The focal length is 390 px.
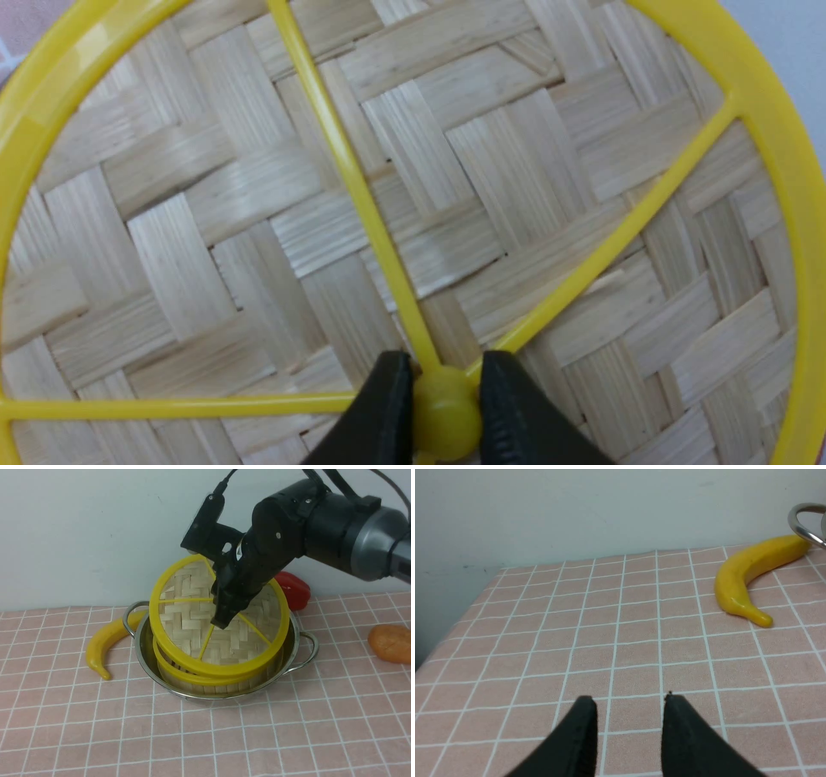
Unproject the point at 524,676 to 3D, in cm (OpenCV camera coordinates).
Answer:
(-9.4, 5.2, 37.7)

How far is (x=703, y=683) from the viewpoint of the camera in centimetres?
32.9

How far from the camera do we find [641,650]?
379 mm

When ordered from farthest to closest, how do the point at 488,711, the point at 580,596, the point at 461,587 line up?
the point at 461,587, the point at 580,596, the point at 488,711

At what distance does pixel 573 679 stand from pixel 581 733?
274 mm

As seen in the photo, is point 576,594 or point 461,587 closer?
point 576,594

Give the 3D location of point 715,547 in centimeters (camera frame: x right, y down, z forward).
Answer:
(13.1, -10.5, 53.6)

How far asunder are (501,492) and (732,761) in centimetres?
51.7

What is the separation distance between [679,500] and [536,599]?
22.5 cm

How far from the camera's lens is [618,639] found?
1.312ft

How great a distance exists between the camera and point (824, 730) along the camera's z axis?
0.894ft

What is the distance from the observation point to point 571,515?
53.0 centimetres

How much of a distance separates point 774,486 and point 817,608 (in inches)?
7.21

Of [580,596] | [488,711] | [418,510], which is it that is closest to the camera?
[488,711]

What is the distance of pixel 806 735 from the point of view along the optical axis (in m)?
0.271

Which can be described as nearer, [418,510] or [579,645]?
[579,645]

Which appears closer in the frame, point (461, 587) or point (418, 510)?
point (418, 510)

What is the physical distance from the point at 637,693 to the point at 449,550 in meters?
0.403

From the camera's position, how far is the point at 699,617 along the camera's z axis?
0.408 metres

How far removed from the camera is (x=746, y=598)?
1.285 ft

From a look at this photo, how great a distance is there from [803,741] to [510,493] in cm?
45.1

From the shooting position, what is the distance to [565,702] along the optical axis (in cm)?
33.7

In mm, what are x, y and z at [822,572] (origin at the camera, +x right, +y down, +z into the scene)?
(227, -57, 436)
